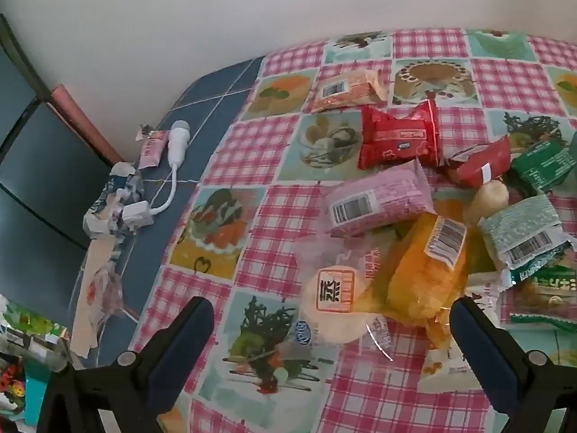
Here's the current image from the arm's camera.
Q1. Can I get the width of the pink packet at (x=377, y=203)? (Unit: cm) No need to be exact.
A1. about 4 centimeters

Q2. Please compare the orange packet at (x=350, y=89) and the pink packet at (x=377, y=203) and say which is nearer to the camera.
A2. the pink packet

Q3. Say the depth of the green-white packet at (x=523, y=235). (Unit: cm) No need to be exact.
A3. about 16 centimeters

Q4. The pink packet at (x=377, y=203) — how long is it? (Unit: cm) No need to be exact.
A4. about 9 centimeters

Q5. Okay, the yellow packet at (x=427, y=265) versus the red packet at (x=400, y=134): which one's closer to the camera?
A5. the yellow packet

